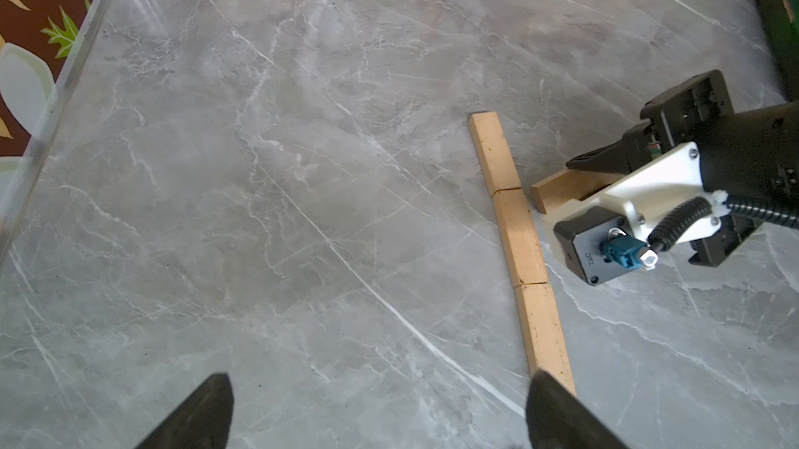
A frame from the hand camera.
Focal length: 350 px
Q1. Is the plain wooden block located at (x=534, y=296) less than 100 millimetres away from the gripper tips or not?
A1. No

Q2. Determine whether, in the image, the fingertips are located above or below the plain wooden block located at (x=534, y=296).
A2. Below

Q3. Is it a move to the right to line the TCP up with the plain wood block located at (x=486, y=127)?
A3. Yes

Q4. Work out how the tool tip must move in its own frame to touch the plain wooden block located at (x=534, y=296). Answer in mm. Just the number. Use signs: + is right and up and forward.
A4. [120, -98, 145]

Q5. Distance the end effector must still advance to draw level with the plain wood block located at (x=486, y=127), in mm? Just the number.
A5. 257

